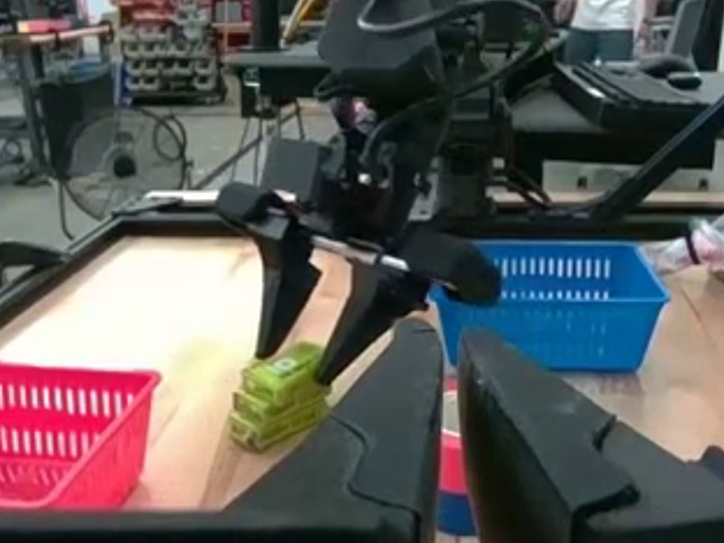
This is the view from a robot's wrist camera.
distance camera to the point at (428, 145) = 45 centimetres
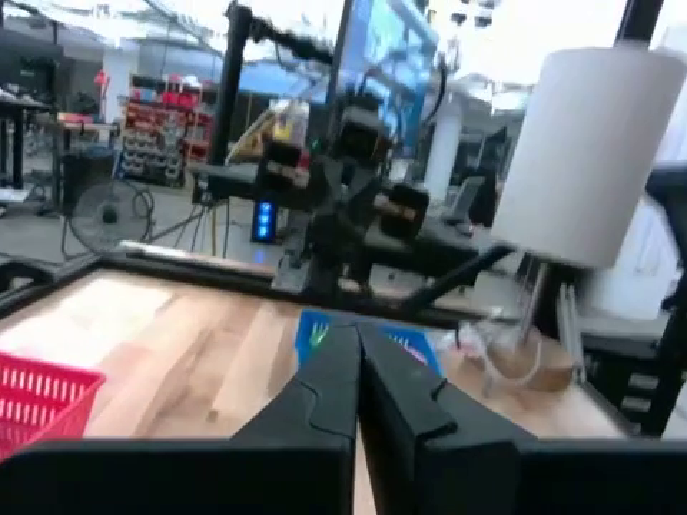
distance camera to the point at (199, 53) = 383 centimetres
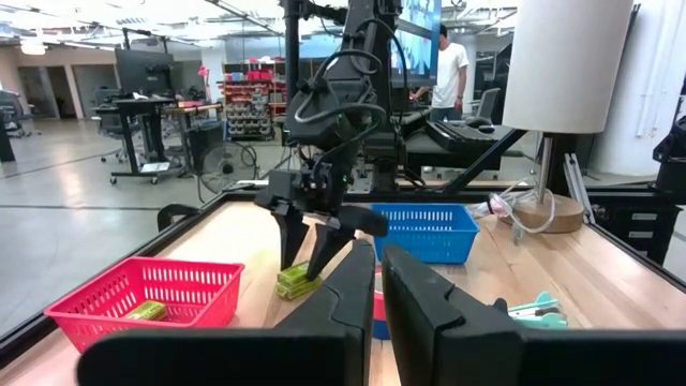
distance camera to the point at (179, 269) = 41 centimetres
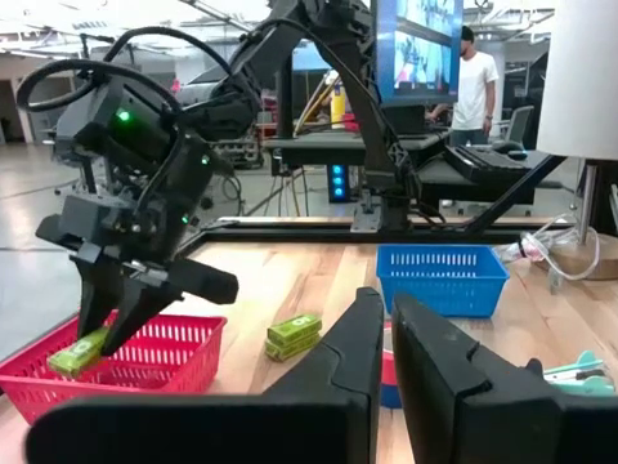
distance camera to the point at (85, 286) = 39 centimetres
